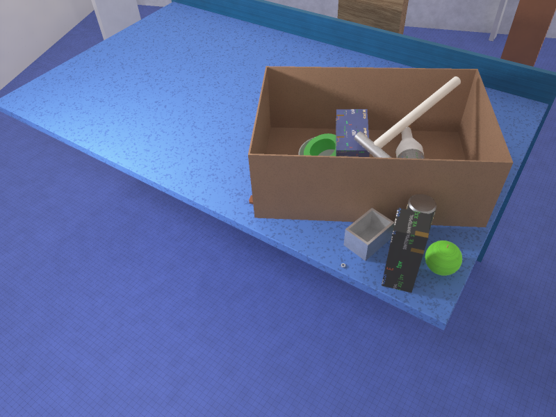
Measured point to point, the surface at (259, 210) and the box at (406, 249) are 42 cm apart.
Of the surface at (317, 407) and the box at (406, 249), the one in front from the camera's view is the box at (406, 249).
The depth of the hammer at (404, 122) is 123 cm.
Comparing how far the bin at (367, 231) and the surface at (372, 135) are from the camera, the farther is the surface at (372, 135).
